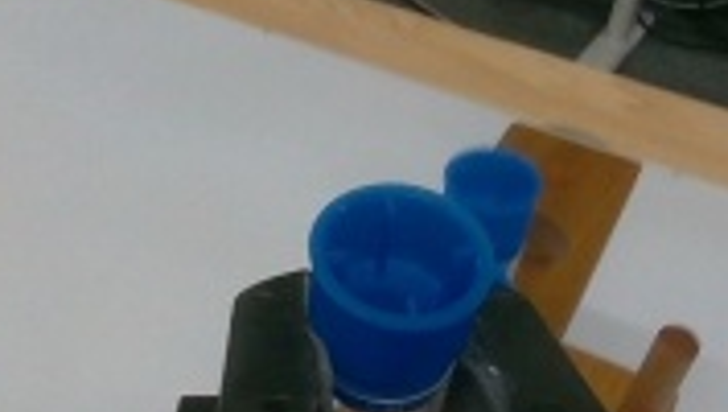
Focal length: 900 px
The test tube at (401, 352) — depth?
=> 3 inches
The spot at pixel (429, 381) — depth?
=> 3 inches
The spot at pixel (549, 257) — depth?
=> 8 inches
